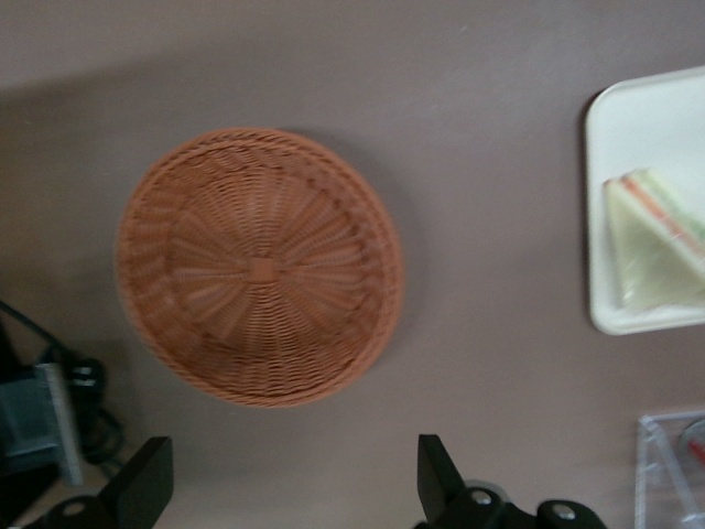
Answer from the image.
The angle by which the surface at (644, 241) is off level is 0°.
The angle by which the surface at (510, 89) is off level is 0°.
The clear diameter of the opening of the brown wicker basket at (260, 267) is 0.273 metres.
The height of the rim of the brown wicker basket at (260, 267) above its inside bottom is 0.044 metres.
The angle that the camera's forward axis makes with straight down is 14°.
